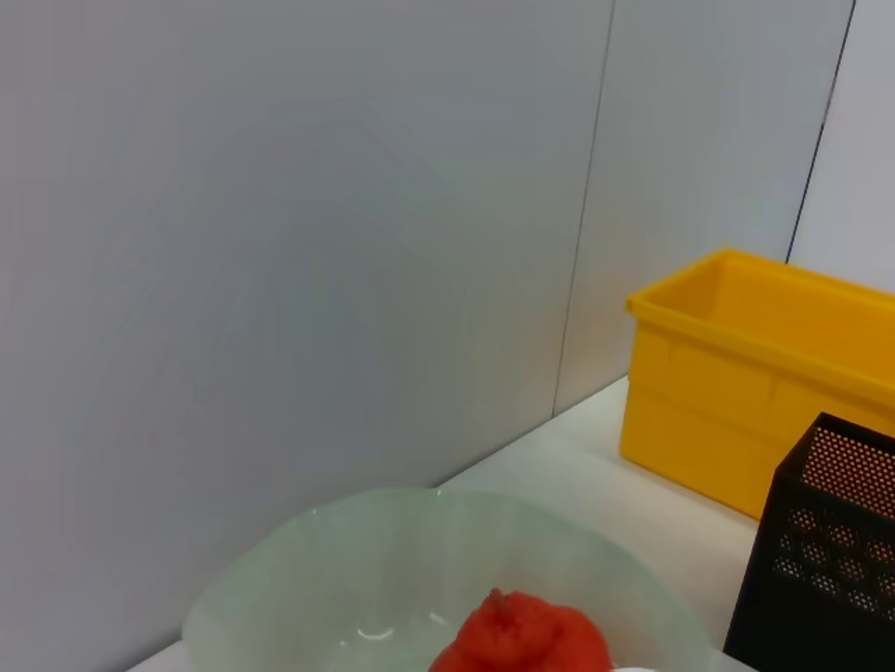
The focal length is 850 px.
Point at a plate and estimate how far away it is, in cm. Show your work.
Pixel: (322, 587)
Edges: (218, 580), (657, 580)
Apparent size = 657 - 218 = 439 px
Real size: about 19.5 cm
Distance from the camera = focal length * real size / apparent size = 850 * 19.5 / 439 = 37.8 cm
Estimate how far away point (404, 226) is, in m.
0.43
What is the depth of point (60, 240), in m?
0.30
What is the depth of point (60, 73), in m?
0.29
